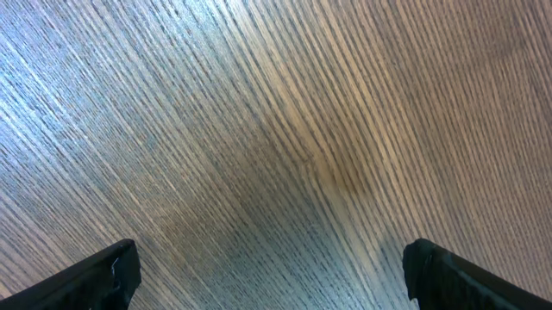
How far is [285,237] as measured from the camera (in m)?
0.12

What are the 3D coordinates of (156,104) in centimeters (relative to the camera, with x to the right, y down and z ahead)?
(-4.4, -1.9, 10.1)

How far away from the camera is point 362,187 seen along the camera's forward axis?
11.7cm

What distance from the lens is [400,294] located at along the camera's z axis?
130mm

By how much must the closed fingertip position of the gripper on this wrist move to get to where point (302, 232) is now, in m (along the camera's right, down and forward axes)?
(0.012, -0.001, 0.023)

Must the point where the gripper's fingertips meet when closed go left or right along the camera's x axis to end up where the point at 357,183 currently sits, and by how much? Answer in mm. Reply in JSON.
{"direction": "right", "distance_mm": 35}

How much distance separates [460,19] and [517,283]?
12.9 cm

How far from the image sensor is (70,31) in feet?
0.31

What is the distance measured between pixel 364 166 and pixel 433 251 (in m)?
0.04

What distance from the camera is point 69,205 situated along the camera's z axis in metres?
0.10

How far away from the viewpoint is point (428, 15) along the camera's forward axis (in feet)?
0.35

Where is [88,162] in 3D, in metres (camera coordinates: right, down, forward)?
(-0.069, 0.002, 0.102)

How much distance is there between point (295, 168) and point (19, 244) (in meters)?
0.11

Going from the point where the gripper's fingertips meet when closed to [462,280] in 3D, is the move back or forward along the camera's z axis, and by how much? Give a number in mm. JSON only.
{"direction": "back", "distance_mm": 26}

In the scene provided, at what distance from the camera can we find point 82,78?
9.7 centimetres

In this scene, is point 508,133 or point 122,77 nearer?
point 122,77

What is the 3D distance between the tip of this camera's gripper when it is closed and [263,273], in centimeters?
3.0

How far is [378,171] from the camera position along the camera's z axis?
0.383 feet

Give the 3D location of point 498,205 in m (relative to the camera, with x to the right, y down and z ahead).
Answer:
(0.102, 0.023, 0.127)

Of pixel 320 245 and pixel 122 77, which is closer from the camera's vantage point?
pixel 122 77

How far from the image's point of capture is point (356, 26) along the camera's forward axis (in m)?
0.10

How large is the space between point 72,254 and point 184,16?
10.0 centimetres

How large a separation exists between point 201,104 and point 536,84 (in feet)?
0.46
